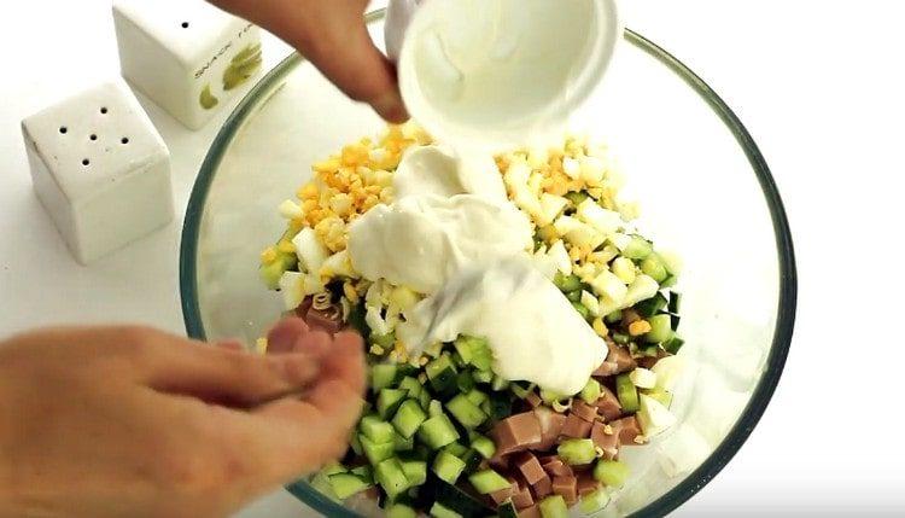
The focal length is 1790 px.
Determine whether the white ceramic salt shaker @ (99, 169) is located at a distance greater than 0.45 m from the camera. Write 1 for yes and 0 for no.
1

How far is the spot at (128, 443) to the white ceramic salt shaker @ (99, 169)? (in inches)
Just about 8 in.

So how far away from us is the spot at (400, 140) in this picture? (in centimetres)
The camera is 69 cm from the spot at (400, 140).

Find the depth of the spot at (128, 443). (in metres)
0.49 m or so.

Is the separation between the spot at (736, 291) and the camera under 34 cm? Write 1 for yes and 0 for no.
0

